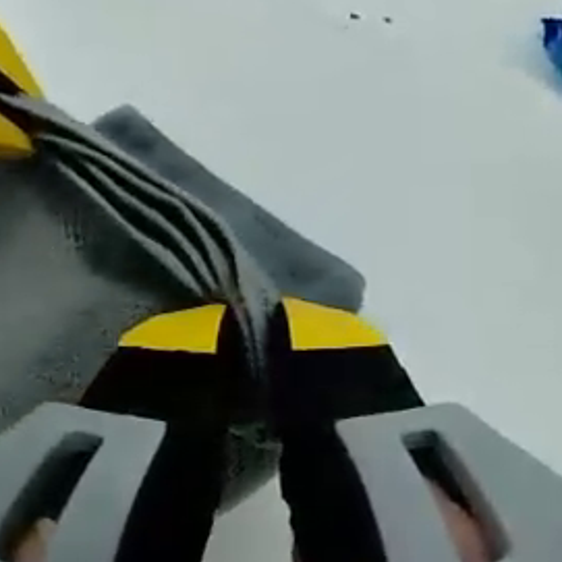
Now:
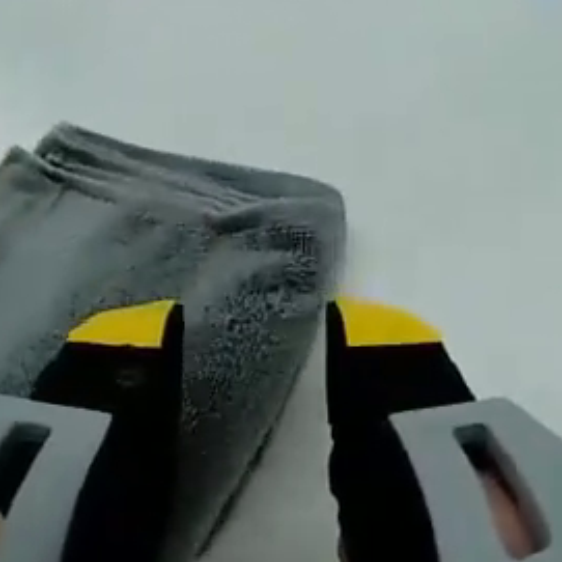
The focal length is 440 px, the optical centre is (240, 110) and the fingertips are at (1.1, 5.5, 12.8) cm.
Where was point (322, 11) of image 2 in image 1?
[384, 71]
